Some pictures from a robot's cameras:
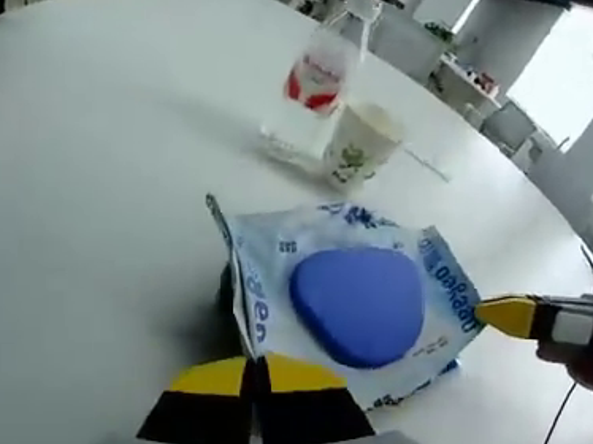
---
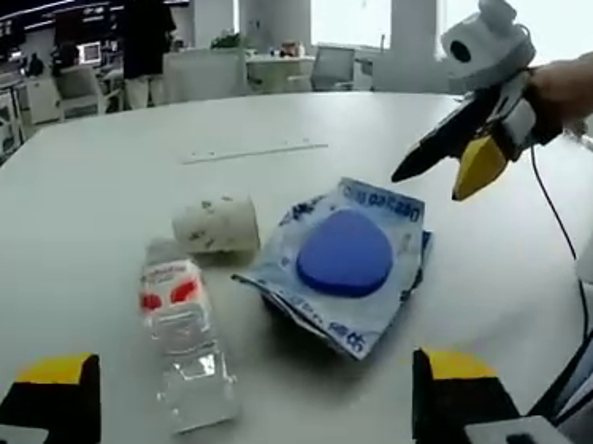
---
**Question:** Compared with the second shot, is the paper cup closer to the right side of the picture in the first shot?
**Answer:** Yes.

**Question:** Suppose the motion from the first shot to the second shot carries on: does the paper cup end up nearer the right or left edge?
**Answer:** Left.

